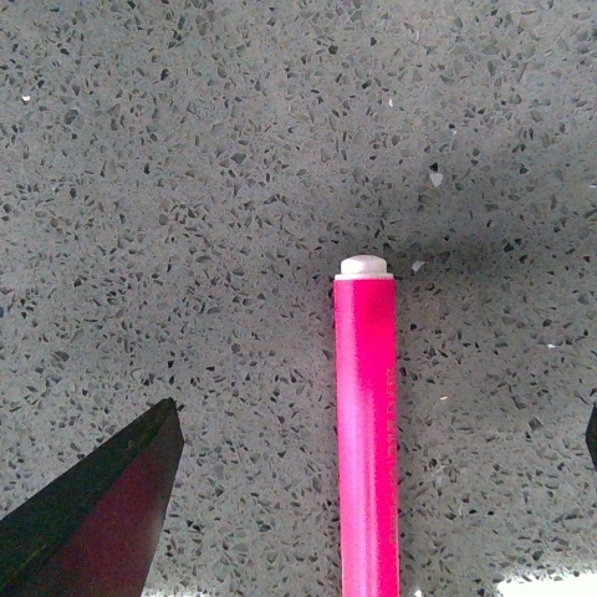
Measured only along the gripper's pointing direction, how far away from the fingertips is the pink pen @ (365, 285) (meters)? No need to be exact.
0.03
